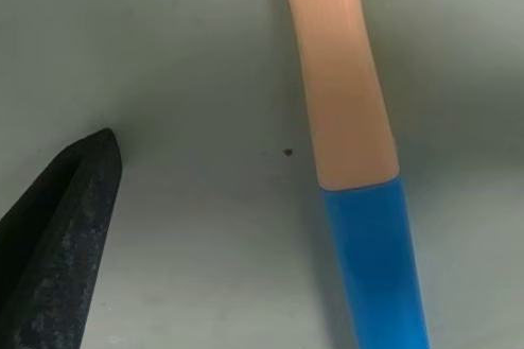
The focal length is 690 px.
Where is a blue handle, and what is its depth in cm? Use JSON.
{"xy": [369, 217], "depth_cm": 11.5}
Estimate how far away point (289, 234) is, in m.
0.14
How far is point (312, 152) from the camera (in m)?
0.12
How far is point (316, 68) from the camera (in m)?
0.10
